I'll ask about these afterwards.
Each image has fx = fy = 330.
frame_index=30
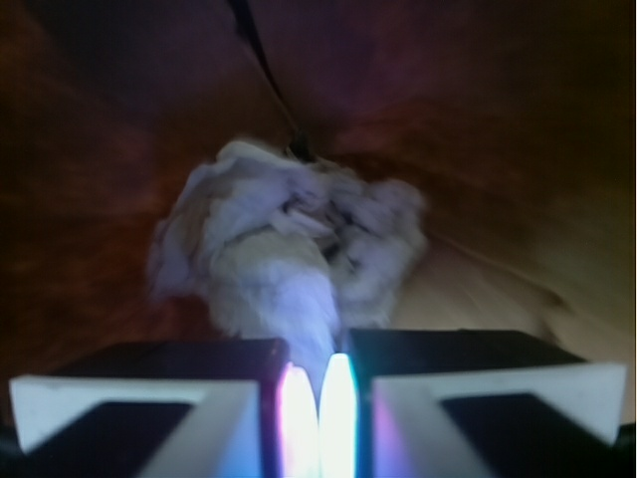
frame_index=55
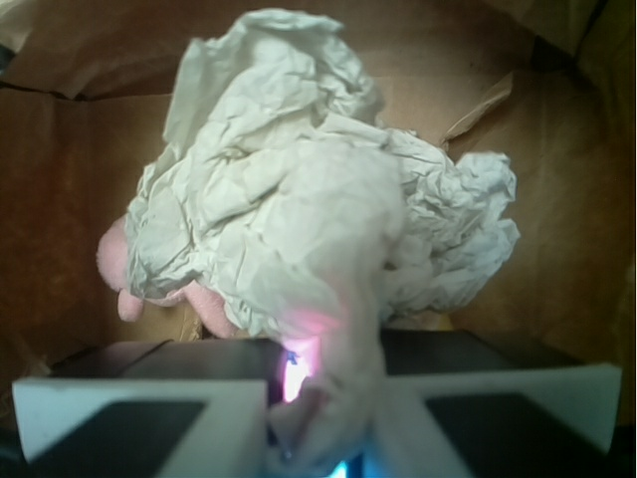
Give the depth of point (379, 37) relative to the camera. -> 14 cm.
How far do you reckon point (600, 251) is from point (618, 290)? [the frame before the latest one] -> Around 1 cm, point to point.
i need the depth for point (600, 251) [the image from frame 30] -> Estimated at 8 cm.
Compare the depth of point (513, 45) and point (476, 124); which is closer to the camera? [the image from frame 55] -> It looks like point (513, 45) is nearer.
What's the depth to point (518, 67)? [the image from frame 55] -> 13 cm, roughly.
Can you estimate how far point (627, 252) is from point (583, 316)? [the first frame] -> I'd say 2 cm.
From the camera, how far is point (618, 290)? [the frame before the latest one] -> Maybe 7 cm.
